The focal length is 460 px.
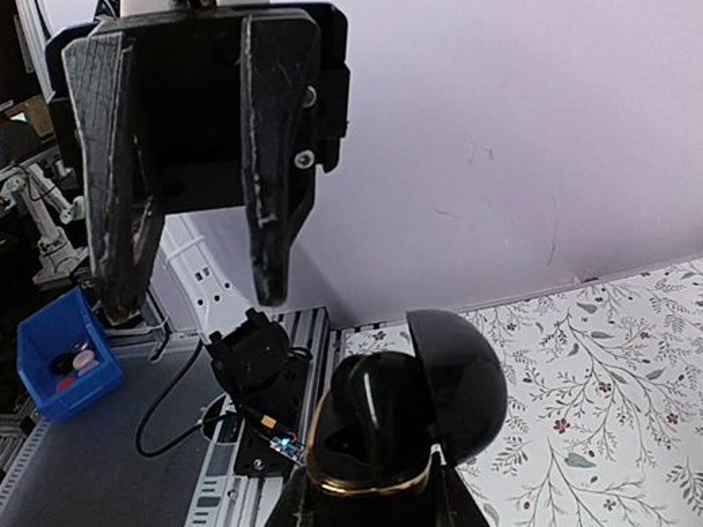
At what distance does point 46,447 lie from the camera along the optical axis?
57.8 centimetres

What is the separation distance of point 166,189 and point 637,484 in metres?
0.454

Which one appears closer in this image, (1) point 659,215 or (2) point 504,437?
(2) point 504,437

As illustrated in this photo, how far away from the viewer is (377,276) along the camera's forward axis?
28.16 inches

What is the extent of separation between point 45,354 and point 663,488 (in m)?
0.986

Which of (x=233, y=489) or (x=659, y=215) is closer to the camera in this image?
(x=233, y=489)

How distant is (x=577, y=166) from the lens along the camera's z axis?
0.603 metres

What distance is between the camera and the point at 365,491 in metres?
0.067

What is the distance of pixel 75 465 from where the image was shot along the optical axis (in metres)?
0.540

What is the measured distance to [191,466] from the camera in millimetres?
508

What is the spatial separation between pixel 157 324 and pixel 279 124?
2.499ft

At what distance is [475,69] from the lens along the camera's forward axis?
548mm

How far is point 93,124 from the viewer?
3.66 inches

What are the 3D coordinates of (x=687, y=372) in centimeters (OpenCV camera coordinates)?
(39.1, 13.1, 43.0)

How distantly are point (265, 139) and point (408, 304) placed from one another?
0.660 metres

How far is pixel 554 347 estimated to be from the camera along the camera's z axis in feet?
1.762

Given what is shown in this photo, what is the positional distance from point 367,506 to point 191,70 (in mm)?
123

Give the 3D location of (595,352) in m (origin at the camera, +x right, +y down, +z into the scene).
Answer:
(0.301, 0.112, 0.509)

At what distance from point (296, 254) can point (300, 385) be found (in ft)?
0.685

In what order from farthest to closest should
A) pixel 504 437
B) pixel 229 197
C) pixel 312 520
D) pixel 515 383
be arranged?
pixel 515 383
pixel 504 437
pixel 229 197
pixel 312 520

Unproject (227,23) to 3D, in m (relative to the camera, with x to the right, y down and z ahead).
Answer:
(-0.036, -0.068, 0.117)

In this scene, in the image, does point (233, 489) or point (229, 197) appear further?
point (233, 489)

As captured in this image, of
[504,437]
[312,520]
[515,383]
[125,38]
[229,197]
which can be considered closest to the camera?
[312,520]
